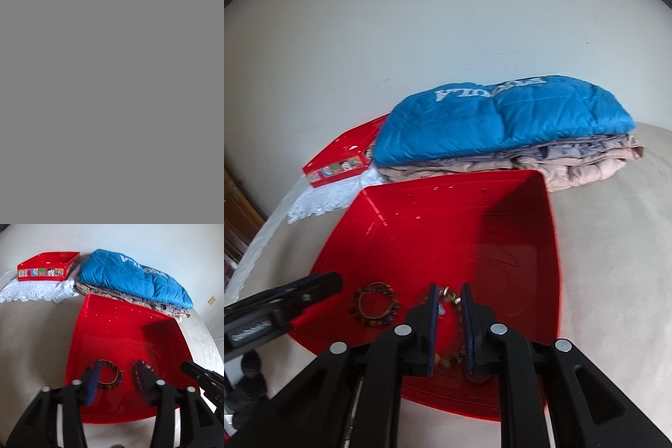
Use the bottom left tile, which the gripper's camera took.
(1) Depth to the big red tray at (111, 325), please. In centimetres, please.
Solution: Around 26.9 cm.
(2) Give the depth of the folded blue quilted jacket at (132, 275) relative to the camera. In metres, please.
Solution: The depth is 0.291 m.
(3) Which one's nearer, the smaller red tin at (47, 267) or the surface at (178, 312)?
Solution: That would be the smaller red tin at (47, 267).
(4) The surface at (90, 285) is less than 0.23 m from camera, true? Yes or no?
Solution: no
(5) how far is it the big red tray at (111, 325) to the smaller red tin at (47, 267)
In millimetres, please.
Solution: Around 299 mm.
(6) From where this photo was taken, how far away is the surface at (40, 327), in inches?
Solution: I'd say 8.0 in.
